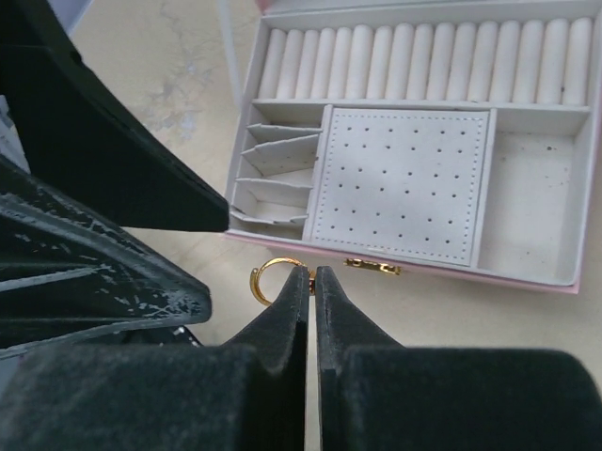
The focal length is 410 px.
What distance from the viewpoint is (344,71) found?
0.959 ft

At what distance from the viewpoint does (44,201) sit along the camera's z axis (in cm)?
10.4

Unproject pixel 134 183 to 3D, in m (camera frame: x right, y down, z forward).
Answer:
(-0.064, -0.016, 0.160)

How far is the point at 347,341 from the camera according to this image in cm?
7.9

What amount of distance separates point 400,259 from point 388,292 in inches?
3.36

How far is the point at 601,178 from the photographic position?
0.279 meters

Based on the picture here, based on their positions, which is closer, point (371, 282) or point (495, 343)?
point (495, 343)

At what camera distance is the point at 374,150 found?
10.53 inches

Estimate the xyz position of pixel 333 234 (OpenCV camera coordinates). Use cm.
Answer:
(2.1, 0.6, 26.8)

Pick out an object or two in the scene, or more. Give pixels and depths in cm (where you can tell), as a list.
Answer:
- open pink jewelry box (475, 272): 22.6 cm
- small gold ring (273, 277)

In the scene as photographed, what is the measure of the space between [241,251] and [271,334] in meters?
0.298

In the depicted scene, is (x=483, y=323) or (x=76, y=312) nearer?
(x=76, y=312)

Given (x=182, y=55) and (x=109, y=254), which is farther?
(x=182, y=55)

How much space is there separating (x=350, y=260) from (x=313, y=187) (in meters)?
0.055

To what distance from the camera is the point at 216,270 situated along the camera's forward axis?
38.5cm

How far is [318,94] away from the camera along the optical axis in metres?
0.295

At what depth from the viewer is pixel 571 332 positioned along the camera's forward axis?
0.272 meters

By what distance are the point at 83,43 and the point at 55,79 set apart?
0.445 meters
